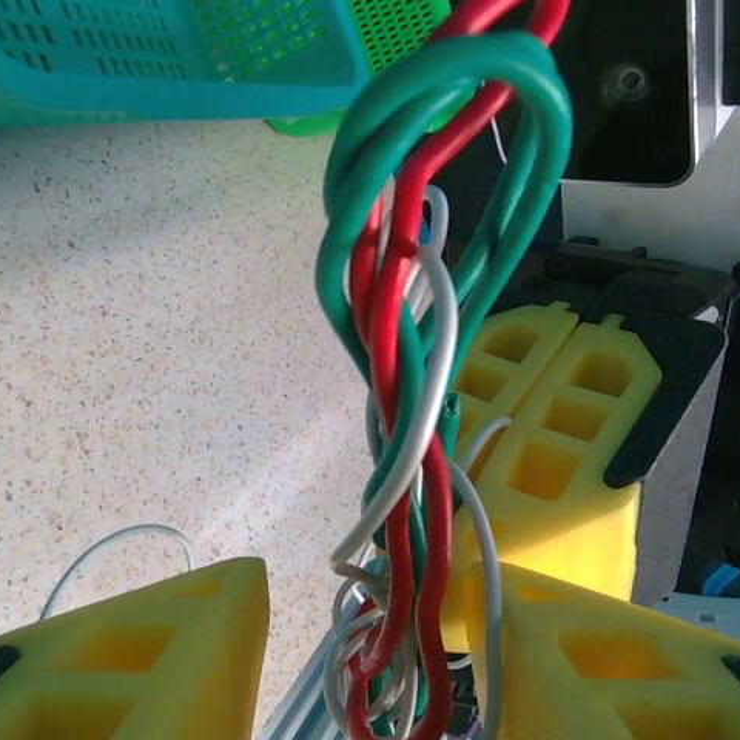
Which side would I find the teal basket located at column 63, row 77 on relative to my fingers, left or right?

Left.

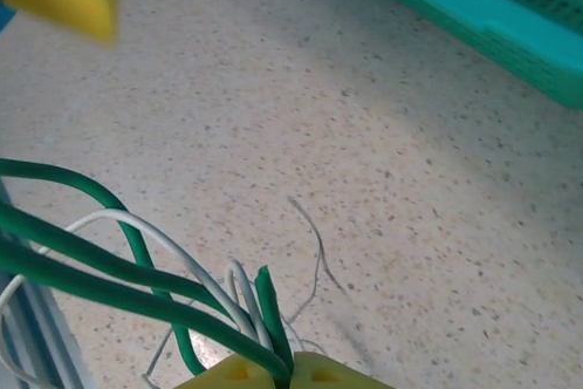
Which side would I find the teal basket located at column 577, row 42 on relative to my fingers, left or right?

Right.

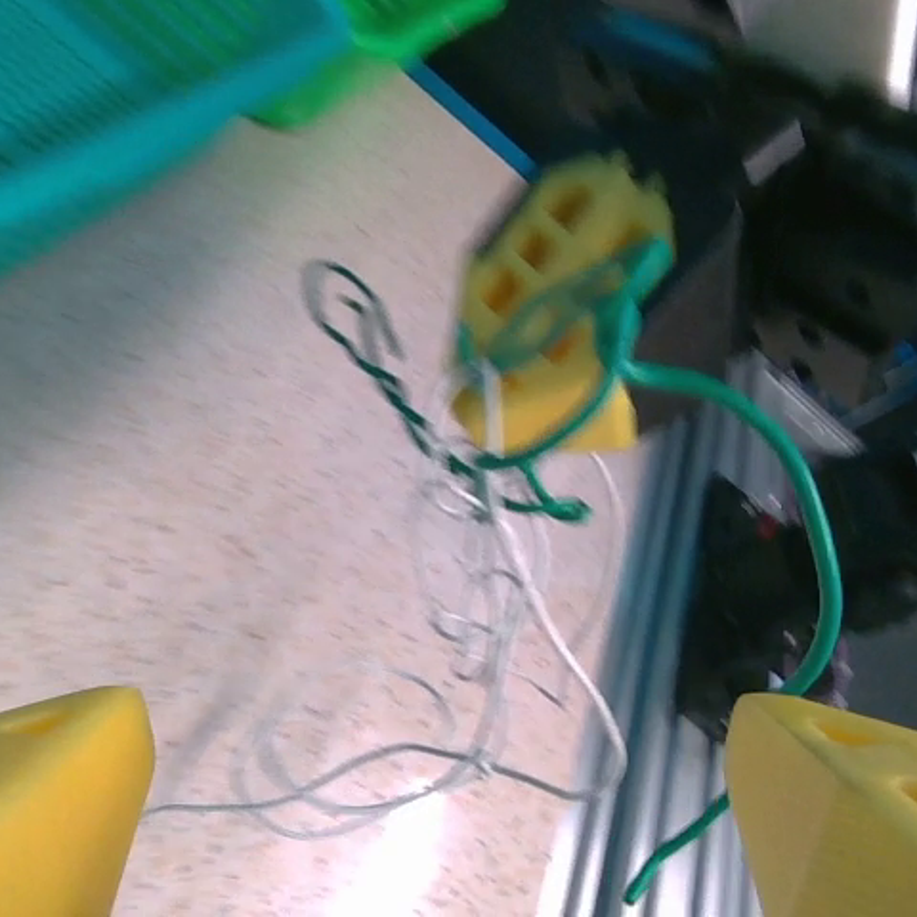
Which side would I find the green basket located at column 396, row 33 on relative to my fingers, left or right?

Left.

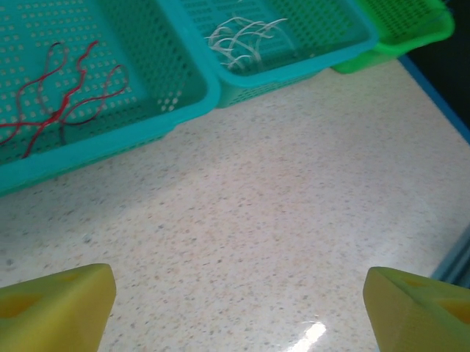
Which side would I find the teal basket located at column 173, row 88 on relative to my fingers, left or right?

Left.

